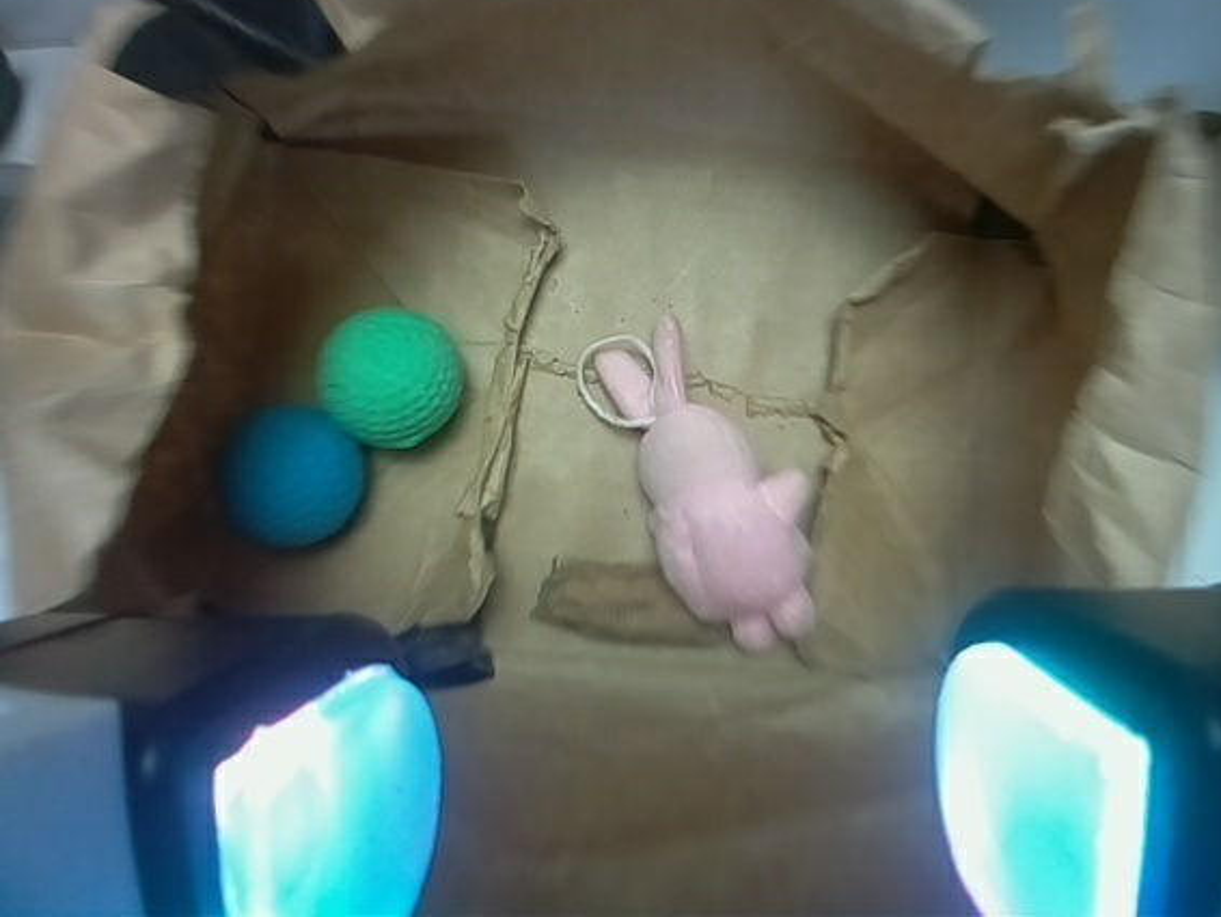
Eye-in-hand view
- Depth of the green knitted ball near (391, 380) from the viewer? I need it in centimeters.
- 19.1 centimeters.
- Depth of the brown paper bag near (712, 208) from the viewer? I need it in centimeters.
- 23.8 centimeters.
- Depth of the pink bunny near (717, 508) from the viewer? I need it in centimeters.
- 20.3 centimeters.
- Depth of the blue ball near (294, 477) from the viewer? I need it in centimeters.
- 19.2 centimeters.
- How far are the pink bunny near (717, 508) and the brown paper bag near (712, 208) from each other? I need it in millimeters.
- 102 millimeters.
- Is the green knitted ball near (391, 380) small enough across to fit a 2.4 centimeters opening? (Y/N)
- N.
